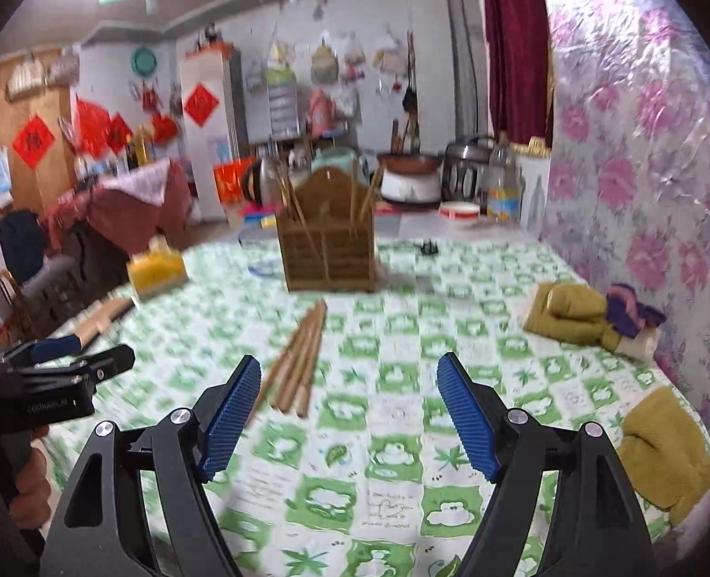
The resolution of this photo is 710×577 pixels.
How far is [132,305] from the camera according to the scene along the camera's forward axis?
0.420 meters

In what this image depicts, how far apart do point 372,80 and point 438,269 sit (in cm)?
231.2

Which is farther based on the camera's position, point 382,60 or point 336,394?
point 382,60

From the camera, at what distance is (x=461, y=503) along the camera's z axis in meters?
0.153

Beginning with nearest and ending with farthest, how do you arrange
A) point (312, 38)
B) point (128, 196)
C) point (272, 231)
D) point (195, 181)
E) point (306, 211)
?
point (306, 211) → point (272, 231) → point (128, 196) → point (312, 38) → point (195, 181)

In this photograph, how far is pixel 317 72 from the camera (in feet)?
6.504

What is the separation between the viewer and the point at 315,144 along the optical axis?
210.0cm

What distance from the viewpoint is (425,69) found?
69.41 inches

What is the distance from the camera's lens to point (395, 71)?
1.932 m

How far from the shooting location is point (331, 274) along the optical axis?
451 millimetres

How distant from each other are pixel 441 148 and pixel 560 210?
180.2 cm

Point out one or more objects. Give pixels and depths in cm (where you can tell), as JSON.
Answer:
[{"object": "wooden utensil holder", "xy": [328, 237], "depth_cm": 42.2}, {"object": "floral foil wall", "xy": [629, 171]}]

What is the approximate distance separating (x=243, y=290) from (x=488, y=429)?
0.467 m

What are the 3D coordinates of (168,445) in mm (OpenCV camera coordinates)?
(-50, 43, 57)

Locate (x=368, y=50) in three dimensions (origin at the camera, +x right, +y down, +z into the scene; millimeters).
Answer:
(132, -2052, 1850)

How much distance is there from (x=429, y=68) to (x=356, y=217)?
221.3 cm

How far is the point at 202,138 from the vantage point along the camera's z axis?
215.2 cm

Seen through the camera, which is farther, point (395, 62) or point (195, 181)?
point (195, 181)
